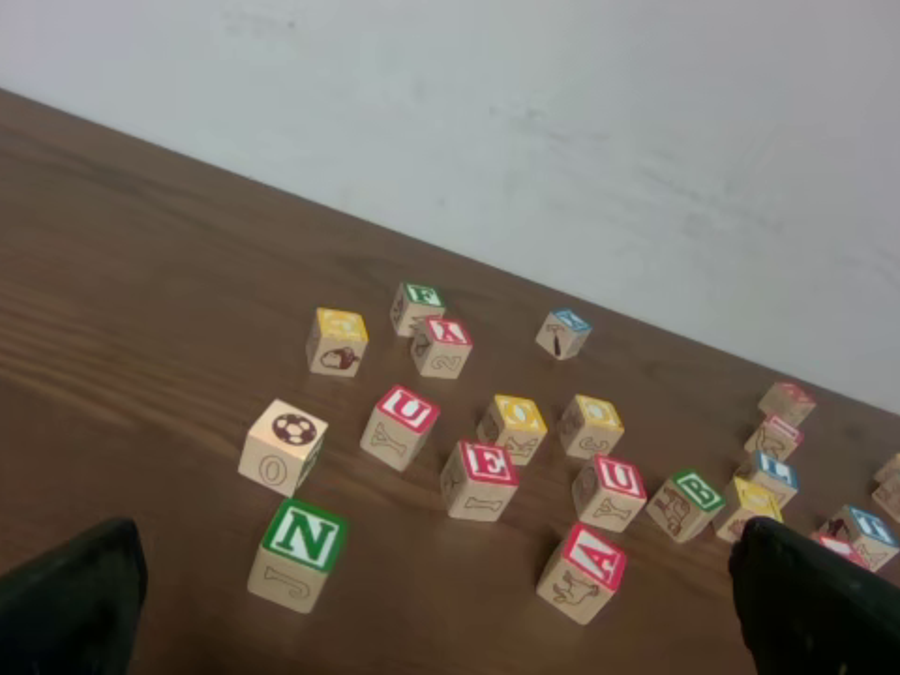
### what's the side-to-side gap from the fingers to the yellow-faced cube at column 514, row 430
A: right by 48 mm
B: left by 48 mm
A

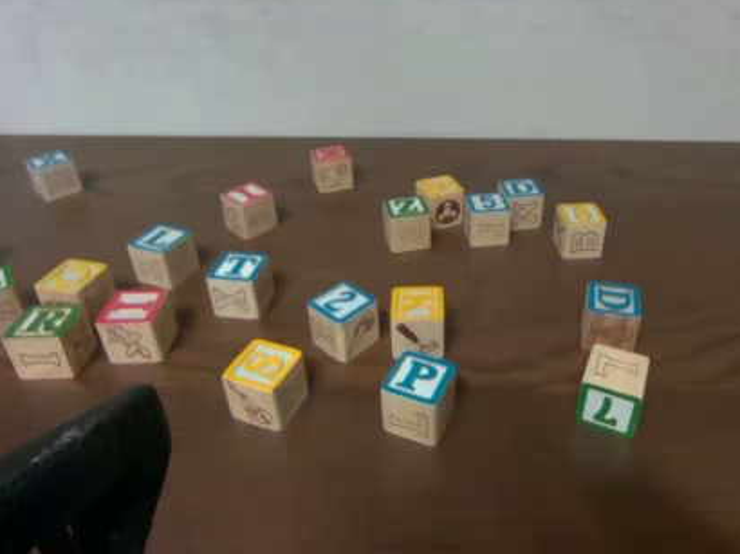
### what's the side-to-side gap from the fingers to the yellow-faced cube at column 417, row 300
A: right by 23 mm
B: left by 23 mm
B

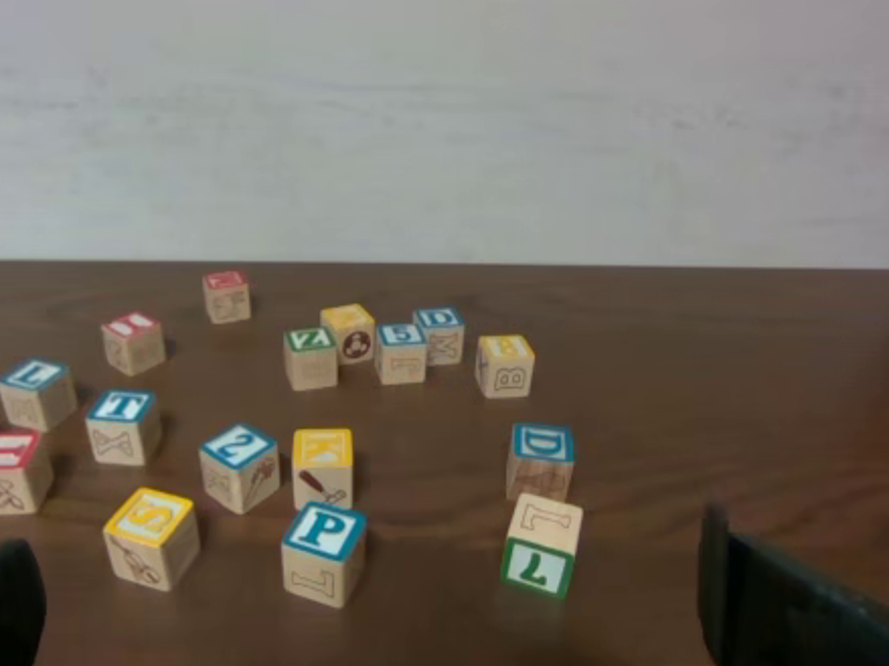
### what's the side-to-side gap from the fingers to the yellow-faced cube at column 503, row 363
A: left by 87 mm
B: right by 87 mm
B

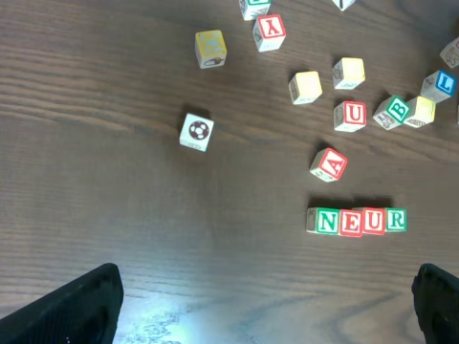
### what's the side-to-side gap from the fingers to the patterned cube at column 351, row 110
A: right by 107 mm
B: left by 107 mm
A

